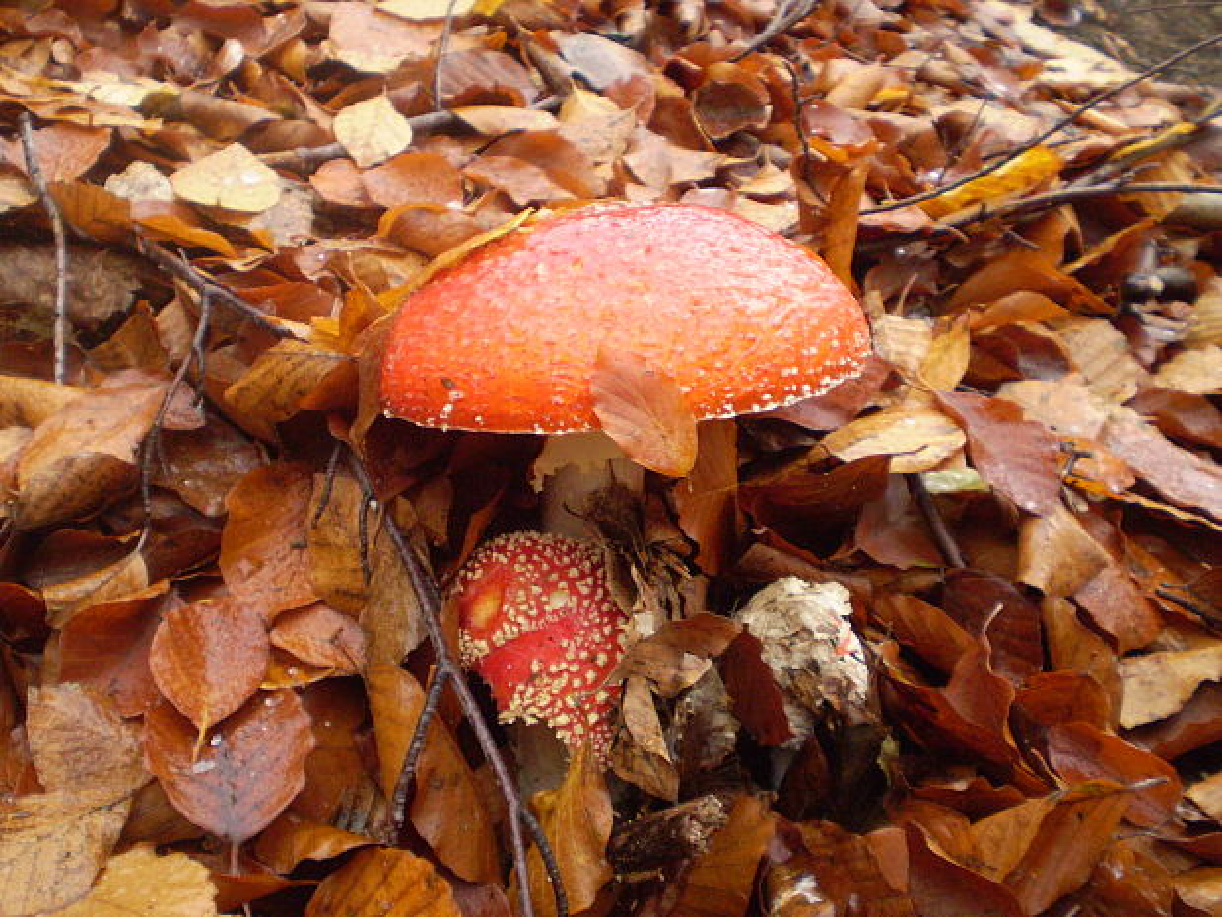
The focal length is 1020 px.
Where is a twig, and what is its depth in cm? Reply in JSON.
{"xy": [336, 148], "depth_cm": 44.9}
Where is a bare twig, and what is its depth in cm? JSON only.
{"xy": [58, 243], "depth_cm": 36.8}
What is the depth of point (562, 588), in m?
0.327
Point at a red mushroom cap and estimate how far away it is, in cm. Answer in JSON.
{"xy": [619, 304], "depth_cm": 28.5}
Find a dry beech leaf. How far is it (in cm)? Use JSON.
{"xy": [434, 777], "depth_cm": 29.3}
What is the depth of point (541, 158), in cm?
45.4
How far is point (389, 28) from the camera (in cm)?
52.7
